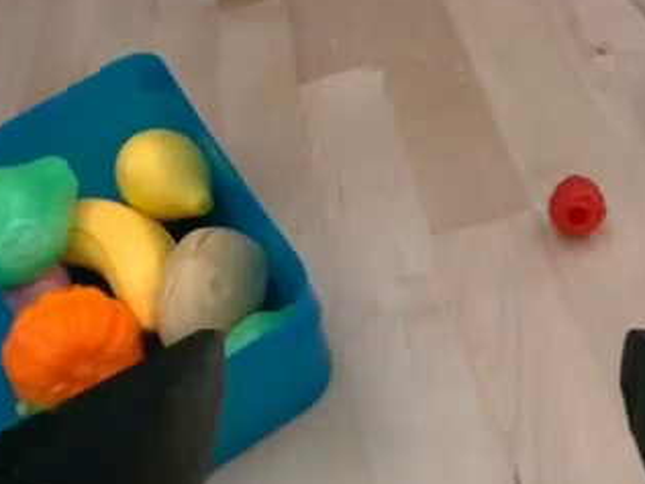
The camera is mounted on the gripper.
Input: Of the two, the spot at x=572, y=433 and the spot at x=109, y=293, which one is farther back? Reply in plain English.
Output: Of the two, the spot at x=572, y=433 and the spot at x=109, y=293, the farther is the spot at x=109, y=293.
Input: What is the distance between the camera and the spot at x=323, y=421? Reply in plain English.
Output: The range from the camera to the spot at x=323, y=421 is 25.0 cm.
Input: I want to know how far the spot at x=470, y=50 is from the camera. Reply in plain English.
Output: The spot at x=470, y=50 appears at a camera distance of 35.6 cm.
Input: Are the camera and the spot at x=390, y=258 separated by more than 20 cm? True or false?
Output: true
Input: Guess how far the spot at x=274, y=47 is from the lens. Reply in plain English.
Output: From the look of it, the spot at x=274, y=47 is 40.8 cm from the camera.
